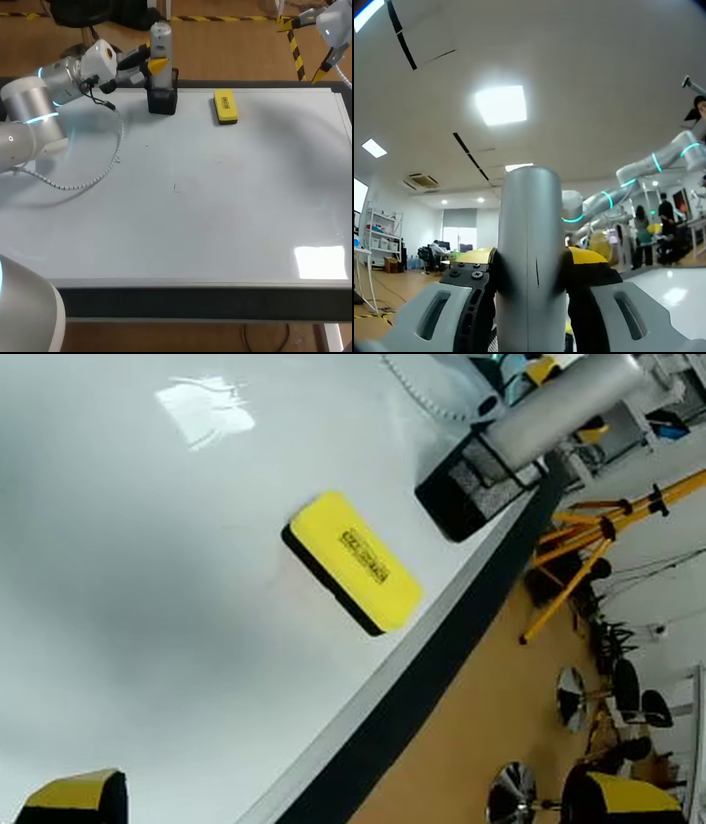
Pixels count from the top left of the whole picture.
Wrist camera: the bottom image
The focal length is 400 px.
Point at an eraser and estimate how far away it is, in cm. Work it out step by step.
Pixel: (355, 562)
Opposite edges: (303, 505), (407, 622)
Span in the image = √((407 − 303)² + (622 − 505)²) = 157 px
Real span ≈ 11.3 cm
Distance from the camera = focal length × real span / span in the image = 400 × 11.3 / 157 = 28.8 cm
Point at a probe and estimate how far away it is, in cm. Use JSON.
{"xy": [561, 402], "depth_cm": 25.4}
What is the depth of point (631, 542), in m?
2.08
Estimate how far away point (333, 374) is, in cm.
38.2
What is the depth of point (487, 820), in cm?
135.0
